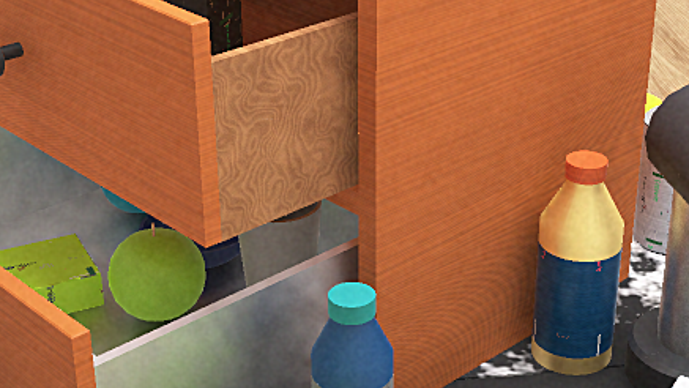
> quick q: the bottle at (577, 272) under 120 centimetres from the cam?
yes
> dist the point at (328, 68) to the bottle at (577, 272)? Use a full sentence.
The Euclidean distance from the point at (328, 68) to the bottle at (577, 272) measures 25.7 centimetres.
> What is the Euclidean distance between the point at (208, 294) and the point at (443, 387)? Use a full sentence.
The distance of the point at (208, 294) from the point at (443, 387) is about 21.0 centimetres.
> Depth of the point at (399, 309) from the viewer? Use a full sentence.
The image puts the point at (399, 309) at a depth of 89.9 centimetres.
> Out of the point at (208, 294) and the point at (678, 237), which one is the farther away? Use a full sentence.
From the camera's viewpoint, the farther of the point at (208, 294) and the point at (678, 237) is the point at (208, 294).
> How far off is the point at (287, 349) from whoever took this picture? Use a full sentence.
Along the camera's viewing axis, the point at (287, 349) is 87.5 centimetres out.
